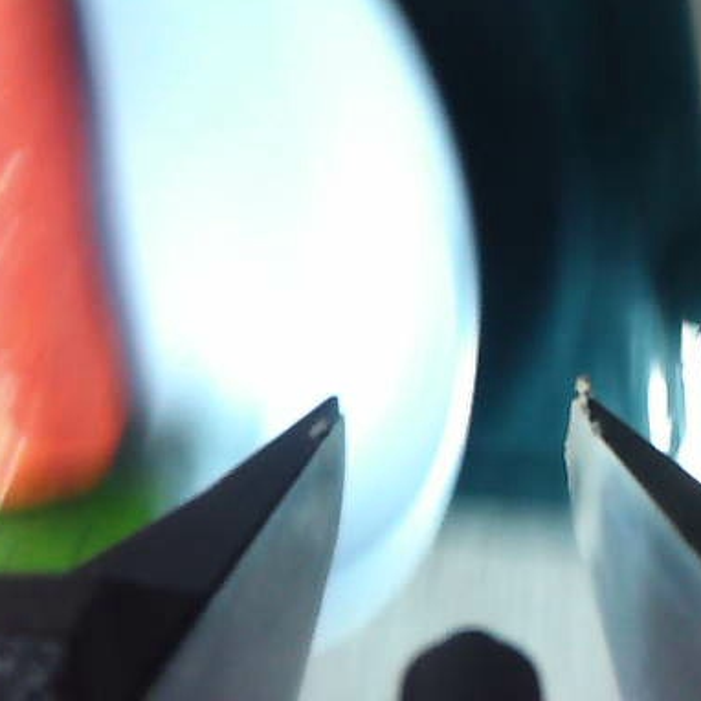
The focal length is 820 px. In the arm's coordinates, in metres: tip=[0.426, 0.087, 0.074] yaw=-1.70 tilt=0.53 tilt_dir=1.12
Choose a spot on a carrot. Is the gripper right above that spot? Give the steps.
Carrot: at (30, 375)
Where the gripper would land: (584, 361)
Gap right in the image ≈ -0.117 m
Gap up in the image ≈ -0.012 m
Image right, in the arm's axes = (cos(yaw), sin(yaw)) = (cos(-1.70), sin(-1.70)) = (-0.129, -0.992)
Image up, in the arm's axes = (-sin(yaw), cos(yaw)) = (0.992, -0.129)
Move = gap right · image right + gap up · image up = -0.117 · (-0.129, -0.992) + (-0.012) · (0.992, -0.129) = (0.003, 0.118) m
Target = tip + move = (0.426, 0.087) + (0.003, 0.118) = (0.429, 0.205) m
Distance to move = √(0.003² + 0.118²) = 0.118 m
Lined up (within 0.02 m)? 0.118 ≥ 0.02, so no
